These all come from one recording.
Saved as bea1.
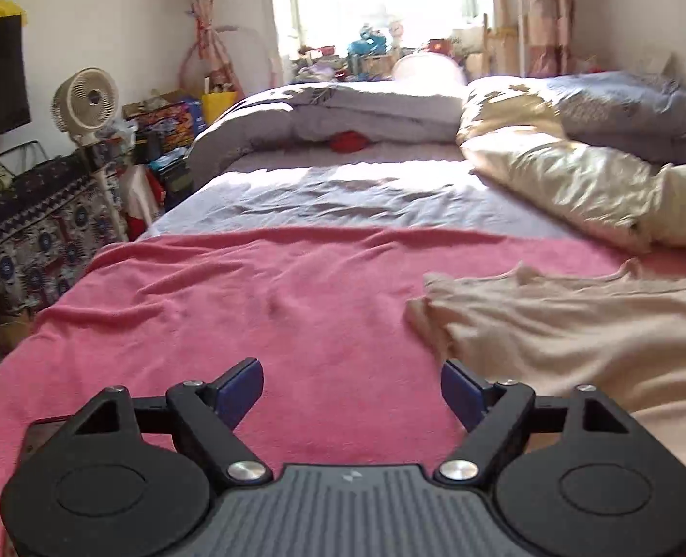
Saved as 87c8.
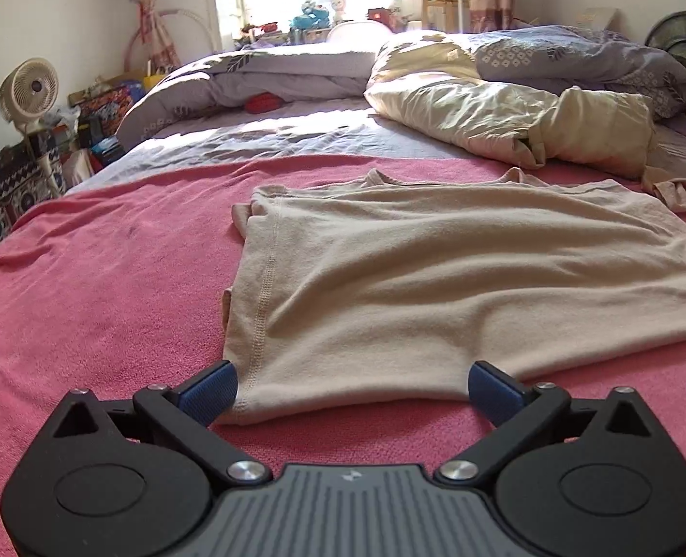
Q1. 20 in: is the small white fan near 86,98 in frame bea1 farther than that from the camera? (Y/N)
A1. Y.

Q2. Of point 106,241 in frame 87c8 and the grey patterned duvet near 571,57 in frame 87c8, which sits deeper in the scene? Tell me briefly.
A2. The grey patterned duvet near 571,57 in frame 87c8 lies farther out.

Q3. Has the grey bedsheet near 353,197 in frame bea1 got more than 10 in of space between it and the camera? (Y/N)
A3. Y.

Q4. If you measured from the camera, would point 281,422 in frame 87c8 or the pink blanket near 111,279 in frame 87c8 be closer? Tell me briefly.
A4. Point 281,422 in frame 87c8 sits closer.

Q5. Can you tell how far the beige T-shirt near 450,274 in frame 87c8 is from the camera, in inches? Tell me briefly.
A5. It's about 8 in away.

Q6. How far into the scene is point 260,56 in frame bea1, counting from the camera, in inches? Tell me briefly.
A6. It's 80 in away.

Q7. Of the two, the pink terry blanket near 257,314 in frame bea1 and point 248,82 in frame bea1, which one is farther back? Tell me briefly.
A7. That would be point 248,82 in frame bea1.

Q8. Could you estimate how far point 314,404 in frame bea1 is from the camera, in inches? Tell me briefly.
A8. Around 9 in.

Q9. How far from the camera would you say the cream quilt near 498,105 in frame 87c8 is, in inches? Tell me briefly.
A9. Around 18 in.

